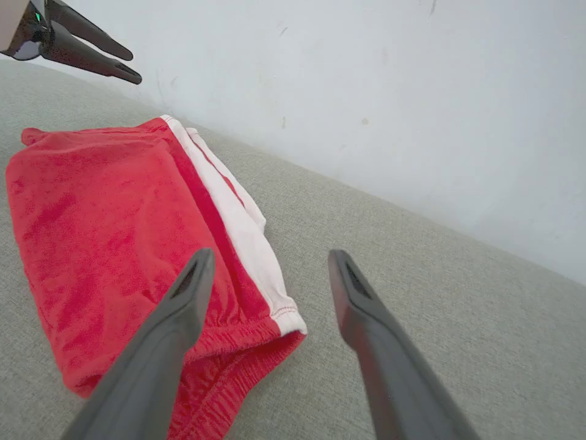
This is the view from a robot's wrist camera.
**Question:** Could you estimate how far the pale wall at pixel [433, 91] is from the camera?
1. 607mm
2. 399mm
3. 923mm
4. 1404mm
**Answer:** 2

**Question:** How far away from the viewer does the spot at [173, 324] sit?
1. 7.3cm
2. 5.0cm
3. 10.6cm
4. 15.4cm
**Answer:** 1

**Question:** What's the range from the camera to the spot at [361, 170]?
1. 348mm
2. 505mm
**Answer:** 2

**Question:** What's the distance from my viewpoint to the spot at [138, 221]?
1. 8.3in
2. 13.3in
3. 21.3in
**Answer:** 1

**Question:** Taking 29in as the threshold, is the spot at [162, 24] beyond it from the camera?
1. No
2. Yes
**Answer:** 1

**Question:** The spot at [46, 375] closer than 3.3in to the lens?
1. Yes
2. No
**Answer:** 2

